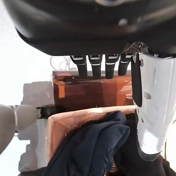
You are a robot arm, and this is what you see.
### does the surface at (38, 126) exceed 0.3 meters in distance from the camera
yep

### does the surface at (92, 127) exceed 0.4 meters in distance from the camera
nope

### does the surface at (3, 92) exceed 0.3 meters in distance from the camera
yep

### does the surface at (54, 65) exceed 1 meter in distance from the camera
nope

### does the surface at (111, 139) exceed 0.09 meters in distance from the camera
yep

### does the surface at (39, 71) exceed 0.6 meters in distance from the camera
nope

